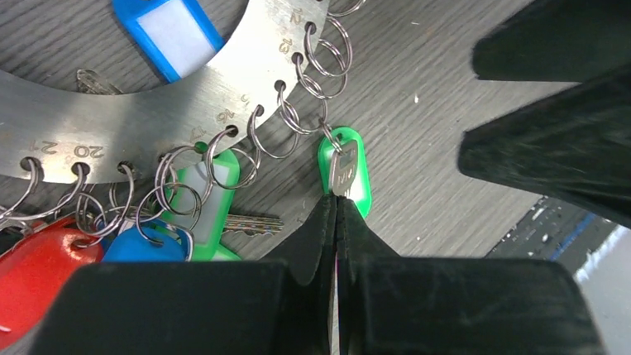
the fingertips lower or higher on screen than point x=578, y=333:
higher
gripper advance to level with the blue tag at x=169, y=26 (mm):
16
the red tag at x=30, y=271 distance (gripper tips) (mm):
101
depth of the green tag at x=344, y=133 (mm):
148
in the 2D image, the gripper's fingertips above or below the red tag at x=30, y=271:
above
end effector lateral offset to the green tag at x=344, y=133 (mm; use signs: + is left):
-4
